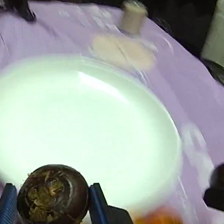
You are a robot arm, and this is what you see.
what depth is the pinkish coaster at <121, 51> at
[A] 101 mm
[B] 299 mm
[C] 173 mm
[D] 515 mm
[D]
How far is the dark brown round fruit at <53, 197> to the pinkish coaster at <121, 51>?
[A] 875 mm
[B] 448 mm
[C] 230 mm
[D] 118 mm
[B]
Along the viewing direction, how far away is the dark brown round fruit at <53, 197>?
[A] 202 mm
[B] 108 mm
[B]
